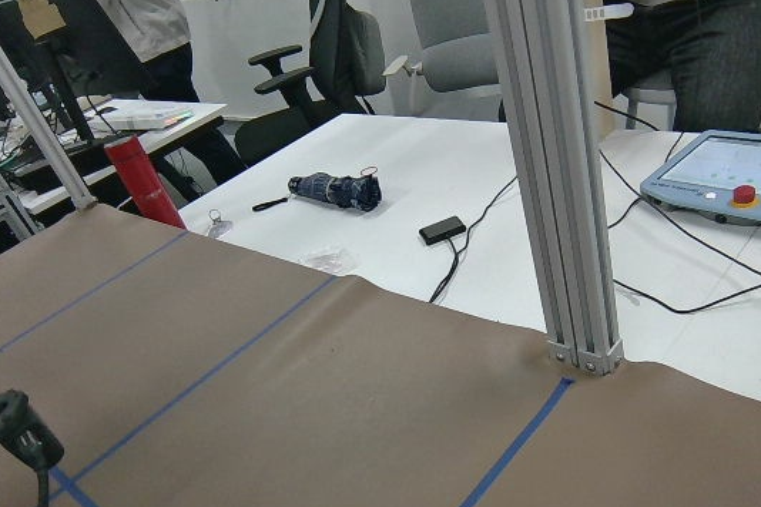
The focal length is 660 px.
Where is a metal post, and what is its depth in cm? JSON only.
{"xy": [536, 26], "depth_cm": 43.9}
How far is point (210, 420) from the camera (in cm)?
71.5
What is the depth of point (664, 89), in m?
1.466
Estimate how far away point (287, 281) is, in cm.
91.6
